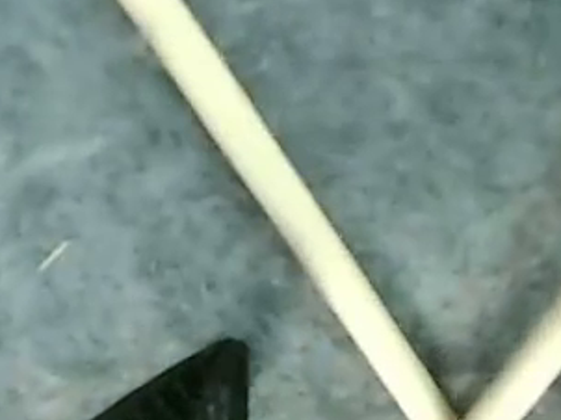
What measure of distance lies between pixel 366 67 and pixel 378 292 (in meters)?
0.031

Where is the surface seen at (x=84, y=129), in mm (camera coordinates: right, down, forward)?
(-25, -10, 106)

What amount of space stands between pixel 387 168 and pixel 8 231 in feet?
0.167

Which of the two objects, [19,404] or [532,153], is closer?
[532,153]

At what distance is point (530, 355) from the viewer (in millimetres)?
111

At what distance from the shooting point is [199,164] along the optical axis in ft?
0.349

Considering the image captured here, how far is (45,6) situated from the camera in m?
0.099

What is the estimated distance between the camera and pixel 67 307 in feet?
0.385

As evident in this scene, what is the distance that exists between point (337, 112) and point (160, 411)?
0.043 m

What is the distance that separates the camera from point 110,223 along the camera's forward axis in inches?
4.37

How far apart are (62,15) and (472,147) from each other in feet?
0.170

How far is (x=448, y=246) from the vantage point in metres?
0.109

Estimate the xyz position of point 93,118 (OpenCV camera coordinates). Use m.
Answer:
(-0.023, -0.011, 0.105)

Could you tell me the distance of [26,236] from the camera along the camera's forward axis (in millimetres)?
113

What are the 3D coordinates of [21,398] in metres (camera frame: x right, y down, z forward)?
(-0.038, 0.028, 0.125)

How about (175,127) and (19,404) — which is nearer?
(175,127)

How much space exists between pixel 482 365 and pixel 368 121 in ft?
0.129

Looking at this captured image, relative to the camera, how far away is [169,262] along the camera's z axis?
0.113 meters

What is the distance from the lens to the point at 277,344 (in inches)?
4.61
